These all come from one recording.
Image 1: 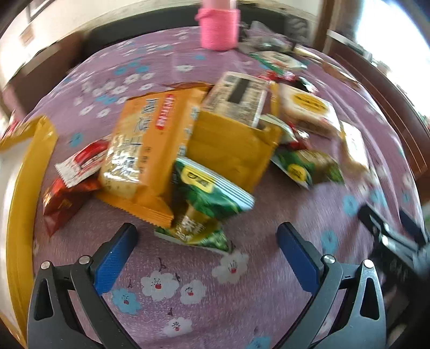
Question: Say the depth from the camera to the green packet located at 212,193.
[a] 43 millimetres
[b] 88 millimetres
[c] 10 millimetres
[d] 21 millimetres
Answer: [b]

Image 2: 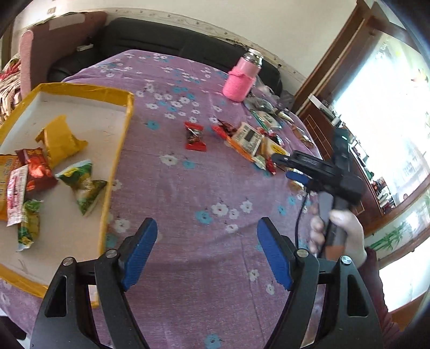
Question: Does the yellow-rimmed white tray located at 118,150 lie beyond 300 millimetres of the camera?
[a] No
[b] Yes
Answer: [a]

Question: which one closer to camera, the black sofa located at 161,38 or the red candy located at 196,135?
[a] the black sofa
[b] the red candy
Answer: [b]

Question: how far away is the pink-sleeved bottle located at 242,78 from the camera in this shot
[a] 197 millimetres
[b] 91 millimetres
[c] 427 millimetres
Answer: [c]

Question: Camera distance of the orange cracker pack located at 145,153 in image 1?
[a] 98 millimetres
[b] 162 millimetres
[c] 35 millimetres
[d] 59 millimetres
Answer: [a]

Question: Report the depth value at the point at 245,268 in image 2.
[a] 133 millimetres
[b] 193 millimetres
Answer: [b]

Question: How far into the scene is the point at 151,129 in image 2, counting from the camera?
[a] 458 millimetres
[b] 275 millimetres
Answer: [b]

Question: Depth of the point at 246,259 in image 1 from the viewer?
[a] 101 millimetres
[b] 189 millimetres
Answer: [a]

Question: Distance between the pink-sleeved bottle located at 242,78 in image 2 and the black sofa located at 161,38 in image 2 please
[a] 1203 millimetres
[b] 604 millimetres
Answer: [a]

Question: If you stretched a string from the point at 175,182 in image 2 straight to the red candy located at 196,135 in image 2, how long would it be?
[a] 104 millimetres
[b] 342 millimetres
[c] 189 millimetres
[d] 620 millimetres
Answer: [a]

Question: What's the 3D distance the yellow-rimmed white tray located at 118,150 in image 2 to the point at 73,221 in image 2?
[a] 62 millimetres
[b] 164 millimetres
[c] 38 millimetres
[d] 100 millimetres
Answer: [d]

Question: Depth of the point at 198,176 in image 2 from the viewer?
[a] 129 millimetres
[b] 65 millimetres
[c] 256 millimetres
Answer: [c]

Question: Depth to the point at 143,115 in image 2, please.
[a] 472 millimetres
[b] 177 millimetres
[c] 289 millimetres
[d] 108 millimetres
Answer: [c]

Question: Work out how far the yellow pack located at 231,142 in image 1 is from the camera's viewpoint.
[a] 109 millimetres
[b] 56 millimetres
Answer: [a]

